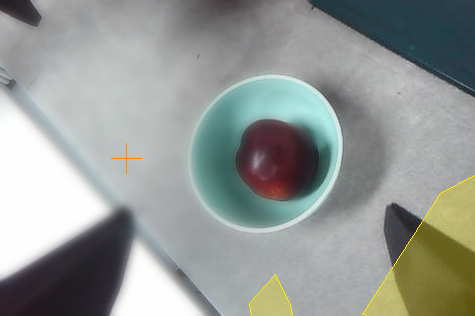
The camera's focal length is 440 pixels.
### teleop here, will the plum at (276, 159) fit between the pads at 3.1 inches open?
Yes

